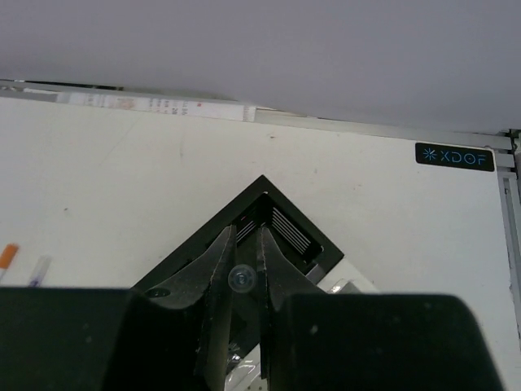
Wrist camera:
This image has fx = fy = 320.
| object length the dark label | 111 millimetres |
